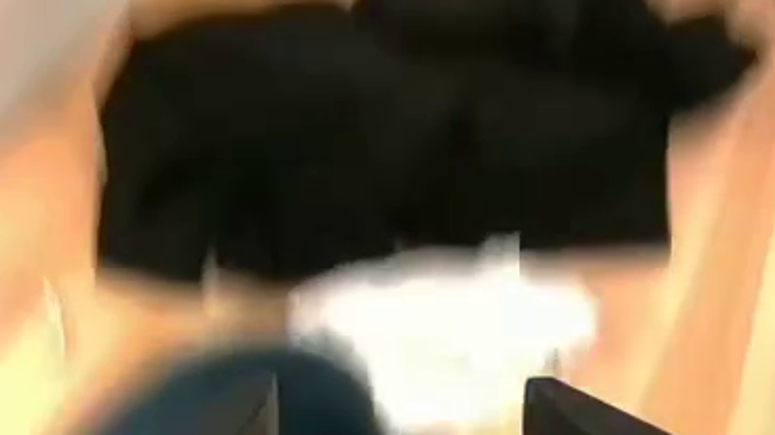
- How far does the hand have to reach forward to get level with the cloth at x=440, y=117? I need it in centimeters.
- 22.9 centimeters
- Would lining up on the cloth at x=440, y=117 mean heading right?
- yes
